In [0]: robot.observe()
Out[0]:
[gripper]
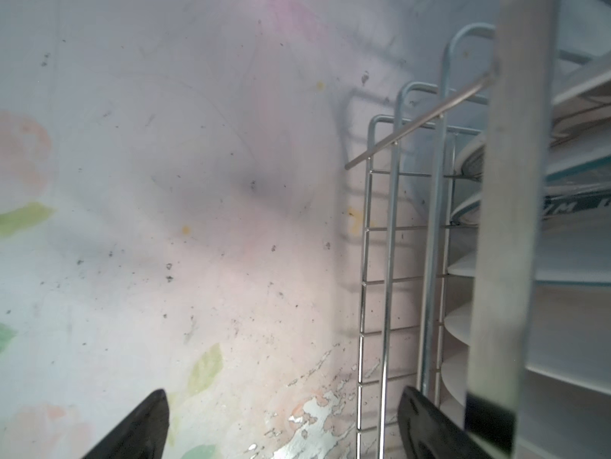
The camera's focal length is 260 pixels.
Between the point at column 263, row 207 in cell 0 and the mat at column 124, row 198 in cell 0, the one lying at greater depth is the point at column 263, row 207 in cell 0.
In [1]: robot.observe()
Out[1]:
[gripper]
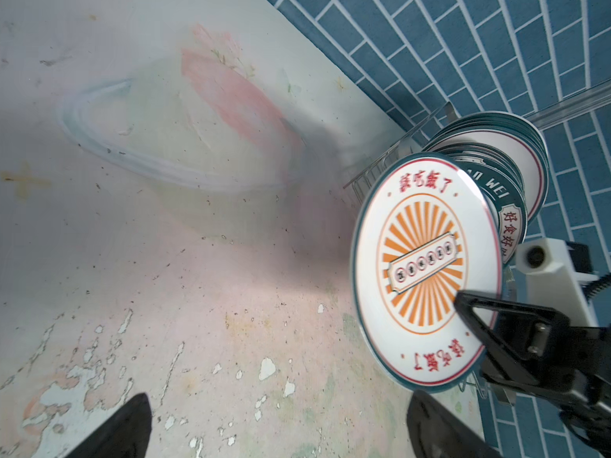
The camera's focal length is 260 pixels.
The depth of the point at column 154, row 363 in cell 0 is 5.2 inches.
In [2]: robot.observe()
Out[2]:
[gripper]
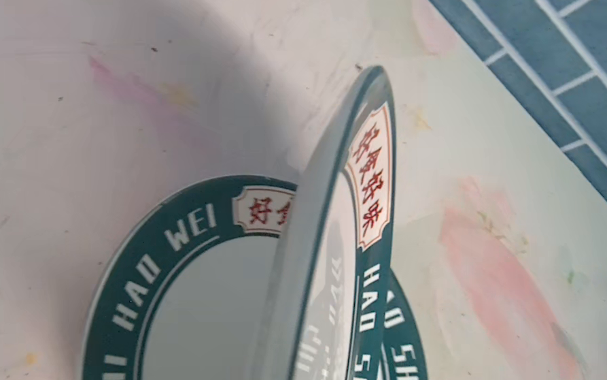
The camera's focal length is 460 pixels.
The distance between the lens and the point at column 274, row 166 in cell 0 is 6.2 inches.
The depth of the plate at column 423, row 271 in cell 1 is 9.1 inches.
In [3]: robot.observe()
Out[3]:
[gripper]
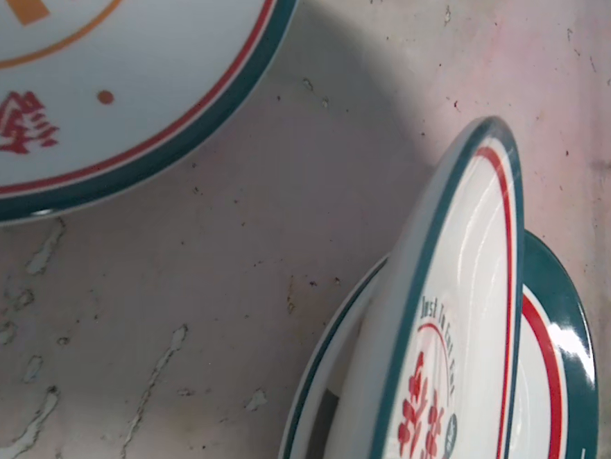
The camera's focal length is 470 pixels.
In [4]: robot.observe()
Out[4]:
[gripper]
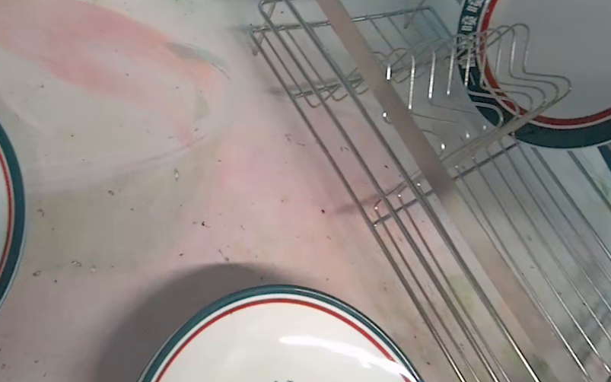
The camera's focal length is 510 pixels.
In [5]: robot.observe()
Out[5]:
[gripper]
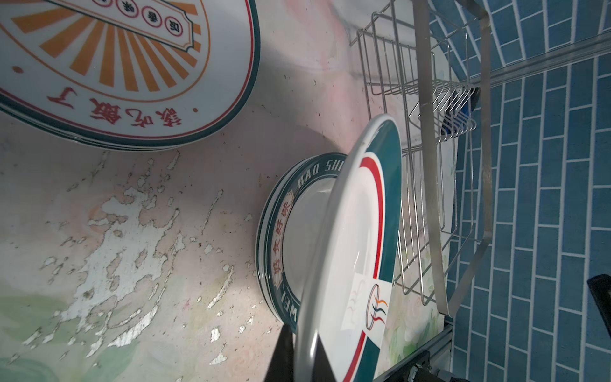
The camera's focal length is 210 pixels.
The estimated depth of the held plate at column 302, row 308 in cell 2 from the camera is 3.1 inches.
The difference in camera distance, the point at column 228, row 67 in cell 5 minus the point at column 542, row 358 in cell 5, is -15.2 inches.
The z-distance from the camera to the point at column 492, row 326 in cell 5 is 25.0 inches.
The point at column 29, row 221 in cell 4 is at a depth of 10.6 inches.
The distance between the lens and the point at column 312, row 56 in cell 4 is 18.9 inches.
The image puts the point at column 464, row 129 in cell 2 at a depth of 16.1 inches.
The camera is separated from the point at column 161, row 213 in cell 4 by 12.5 inches.
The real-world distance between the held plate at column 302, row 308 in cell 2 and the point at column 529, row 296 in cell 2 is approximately 14.2 inches.
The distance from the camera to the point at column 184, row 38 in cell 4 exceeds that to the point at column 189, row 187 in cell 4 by 2.4 inches.
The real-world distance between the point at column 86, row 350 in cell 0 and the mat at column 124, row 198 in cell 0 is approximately 3.0 inches.
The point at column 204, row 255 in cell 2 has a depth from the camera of 8.2 inches.
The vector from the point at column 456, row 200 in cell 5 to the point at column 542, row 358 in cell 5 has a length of 16.8 inches.
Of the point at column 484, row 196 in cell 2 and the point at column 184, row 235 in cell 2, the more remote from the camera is the point at column 484, row 196 in cell 2.
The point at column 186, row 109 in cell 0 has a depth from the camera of 5.5 inches.
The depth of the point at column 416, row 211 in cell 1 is 9.0 inches.
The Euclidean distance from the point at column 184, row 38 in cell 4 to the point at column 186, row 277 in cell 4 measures 7.4 inches.
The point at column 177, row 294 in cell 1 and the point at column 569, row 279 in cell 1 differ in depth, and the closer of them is the point at column 177, row 294 in cell 1.
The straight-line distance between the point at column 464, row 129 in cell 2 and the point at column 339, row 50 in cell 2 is 5.1 inches.
